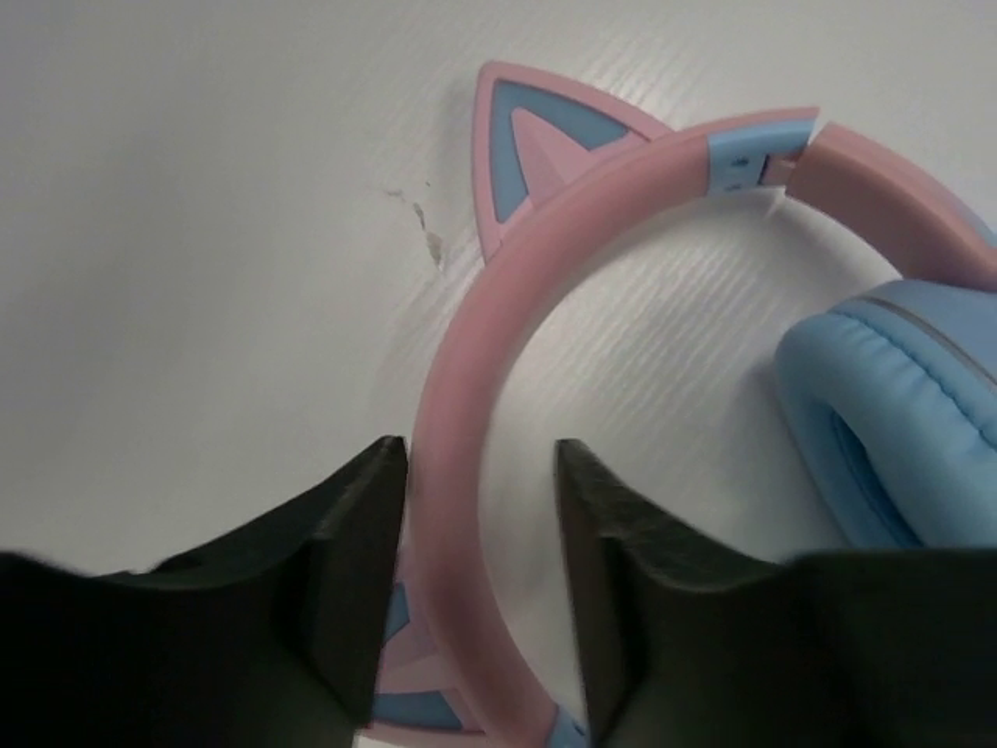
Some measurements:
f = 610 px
- What's the camera's distance to the pink headband at <589, 194>? Measure in centimetres. Round it. Write numbers in words.
- fourteen centimetres
- What's the camera's distance to the headphones at <888, 377>? Measure in centimetres. Round it. Write numbers in words.
- ten centimetres
- What's the camera's distance to the cat ear at <546, 125>? Measure in centimetres. Round it. Write numbers in words.
- fourteen centimetres
- The headphones at <888, 377> - right of the hand or not?
- yes
